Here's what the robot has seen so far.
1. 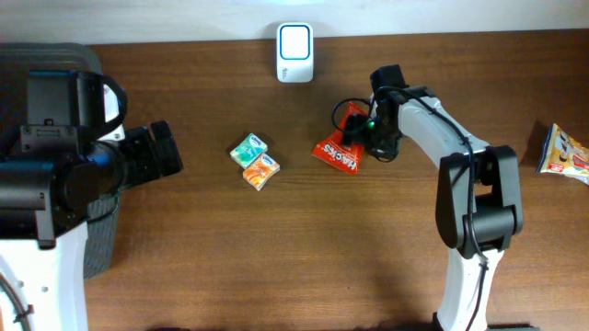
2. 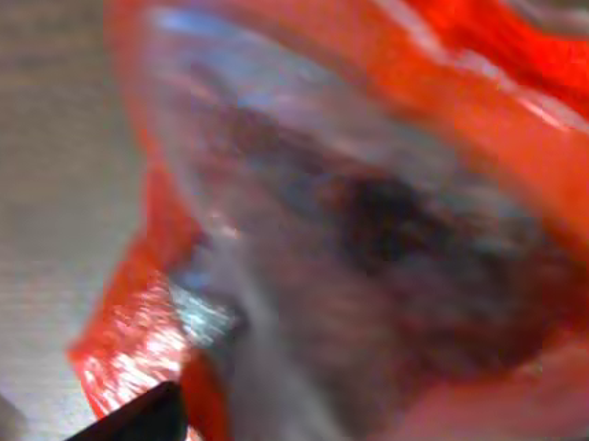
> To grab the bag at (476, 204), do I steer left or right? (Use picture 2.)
Easy: right.
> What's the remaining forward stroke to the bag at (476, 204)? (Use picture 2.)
Close to 2 centimetres.
